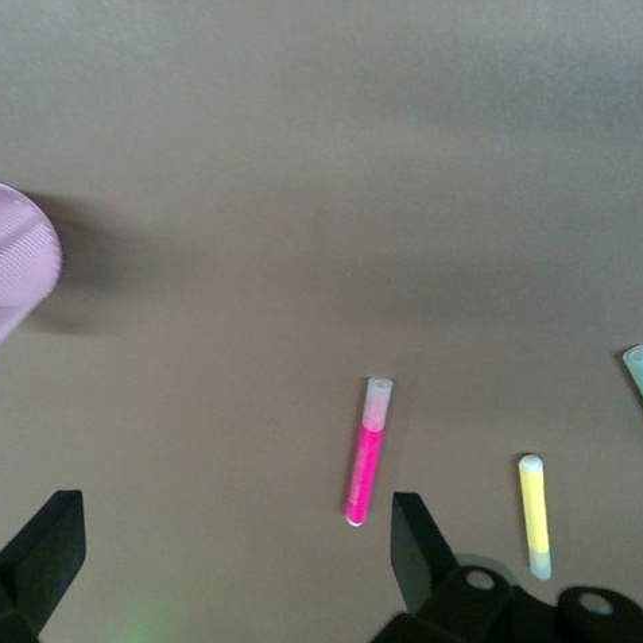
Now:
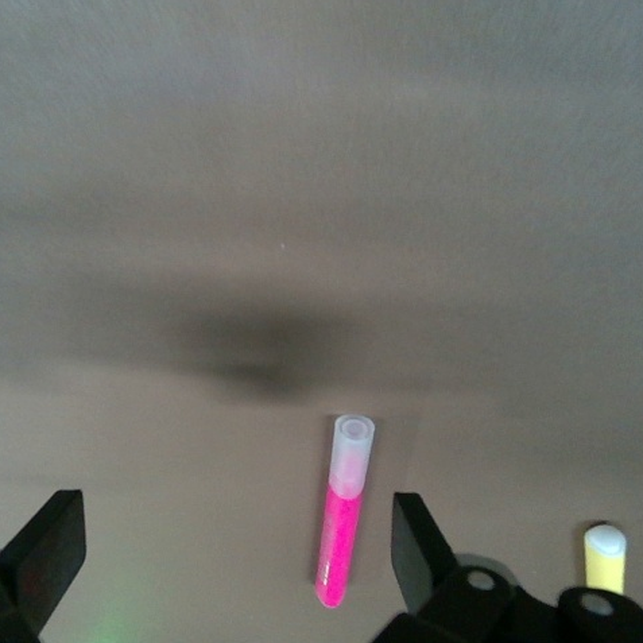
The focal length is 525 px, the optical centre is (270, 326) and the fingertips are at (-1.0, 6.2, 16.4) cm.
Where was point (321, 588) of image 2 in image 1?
[350, 508]
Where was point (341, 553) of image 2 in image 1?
[367, 477]
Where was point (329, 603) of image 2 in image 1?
[355, 521]
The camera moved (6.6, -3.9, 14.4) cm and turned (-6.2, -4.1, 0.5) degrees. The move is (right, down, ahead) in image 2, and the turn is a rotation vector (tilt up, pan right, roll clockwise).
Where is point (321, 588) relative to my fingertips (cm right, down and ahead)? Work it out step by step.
In image 1: (350, 508)
Lens distortion: small
Corrected for the turn = (350, 508) rotated by (6.2, 4.1, -0.5) degrees = (387, 448)
Disparity in y = 448 − 588 = -140 px
Pixels from centre = 448 − 326 = 122 px
Depth = (focal length × move down − pixels from centre × move ahead) ÷ disparity = (525 × (-3.9) − 122 × 14.4) ÷ (-140) = (-2047.5 − 1756.8) ÷ (-140) = -3804.3 ÷ (-140) = 27.2 cm
Right of the camera = (x − centre x) × depth ÷ focal length = (321 − 270) × 27.2 ÷ 525 = 2.6 cm
Down from the camera = (y − centre y) × depth ÷ focal length = (588 − 326) × 27.2 ÷ 525 = 13.6 cm
From the fingertips = (right, down, depth) − fingertips = (2.6, 13.6, 27.2) − (-1.0, 6.2, 16.4) = (3.6, 7.4, 10.8) cm
Between the fingers? no
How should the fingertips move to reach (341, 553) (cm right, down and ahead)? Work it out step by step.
In image 1: (367, 477)
Lens distortion: small
Corrected for the turn = (367, 477) rotated by (6.2, 4.1, -0.5) degrees = (405, 418)
Disparity in y = 418 − 553 = -135 px
Pixels from centre = 418 − 326 = 92 px
Depth = (focal length × move down − pixels from centre × move ahead) ÷ disparity = (525 × (-3.9) − 92 × 14.4) ÷ (-135) = (-2047.5 − 1324.8) ÷ (-135) = -3372.3 ÷ (-135) = 25.0 cm
Right of the camera = (x − centre x) × depth ÷ focal length = (341 − 270) × 25.0 ÷ 525 = 3.4 cm
Down from the camera = (y − centre y) × depth ÷ focal length = (553 − 326) × 25.0 ÷ 525 = 10.8 cm
From the fingertips = (right, down, depth) − fingertips = (3.4, 10.8, 25.0) − (-1.0, 6.2, 16.4) = (4.4, 4.6, 8.6) cm
Between the fingers? no
